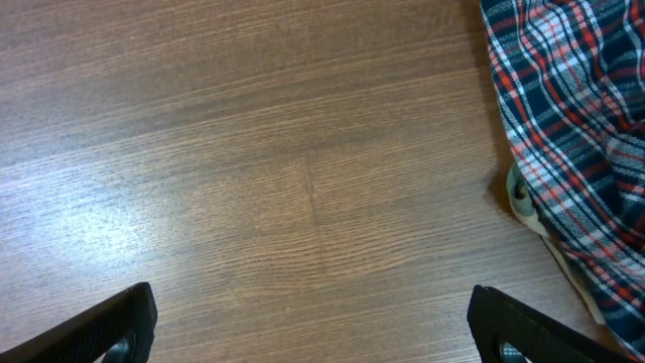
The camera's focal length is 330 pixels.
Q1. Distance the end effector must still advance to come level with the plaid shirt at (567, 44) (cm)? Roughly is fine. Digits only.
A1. 20

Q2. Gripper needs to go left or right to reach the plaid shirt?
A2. right

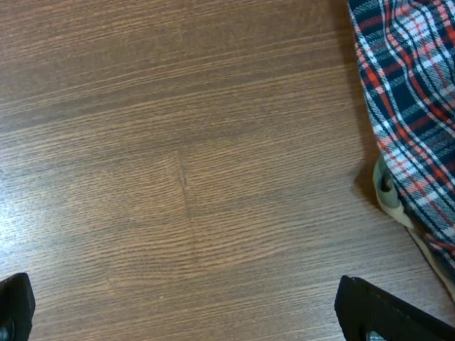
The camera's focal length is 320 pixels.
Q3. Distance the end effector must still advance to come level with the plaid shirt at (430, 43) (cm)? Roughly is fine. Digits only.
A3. 19

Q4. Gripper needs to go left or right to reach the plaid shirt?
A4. right

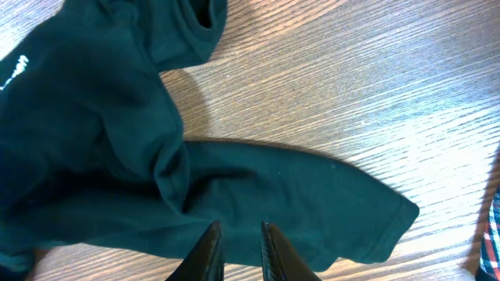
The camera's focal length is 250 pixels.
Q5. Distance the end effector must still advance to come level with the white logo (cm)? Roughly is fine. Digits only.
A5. 14

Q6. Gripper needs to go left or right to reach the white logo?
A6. left

